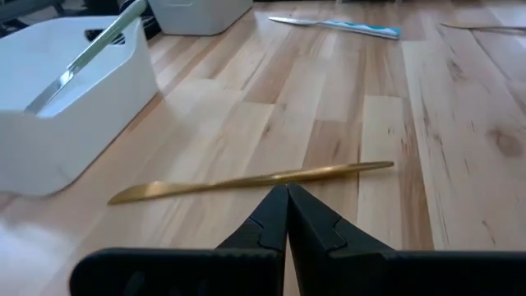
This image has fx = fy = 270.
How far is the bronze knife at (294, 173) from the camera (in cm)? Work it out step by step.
True size ≈ 21.7 cm
Edge pixels: (115, 195), (393, 162)
Size in pixels = √((393 − 115)² + (195 − 162)²) = 280 px
Distance = focal length × true size ÷ size in pixels = 270 × 21.7 ÷ 280 = 20.9 cm
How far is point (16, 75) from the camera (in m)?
0.29
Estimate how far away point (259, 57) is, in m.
0.37
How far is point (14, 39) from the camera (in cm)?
28.2
